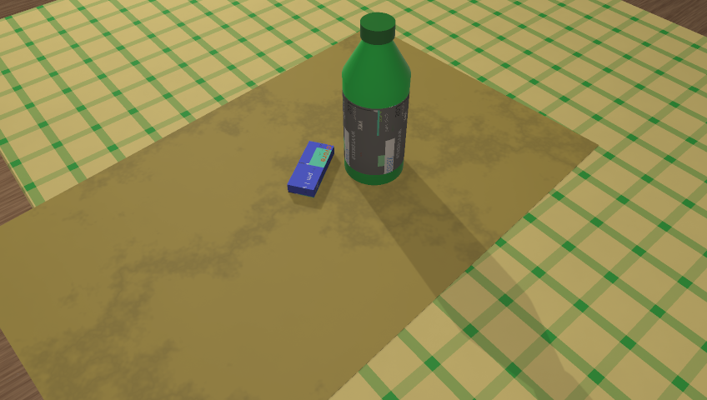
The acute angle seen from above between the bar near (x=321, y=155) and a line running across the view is 74°.
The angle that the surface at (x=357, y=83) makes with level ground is 61°.
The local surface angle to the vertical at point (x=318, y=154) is 90°.
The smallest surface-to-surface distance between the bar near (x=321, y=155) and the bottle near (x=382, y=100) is 1.4 cm.
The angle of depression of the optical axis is 48°.
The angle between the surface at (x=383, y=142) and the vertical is 0°.
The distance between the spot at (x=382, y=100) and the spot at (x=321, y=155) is 11.9 cm.
